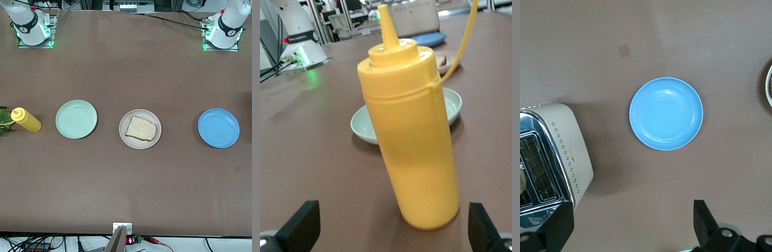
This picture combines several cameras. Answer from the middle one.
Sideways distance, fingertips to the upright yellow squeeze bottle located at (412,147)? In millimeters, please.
11 millimeters right
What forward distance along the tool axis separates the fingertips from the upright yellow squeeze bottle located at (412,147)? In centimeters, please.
3.9 centimeters
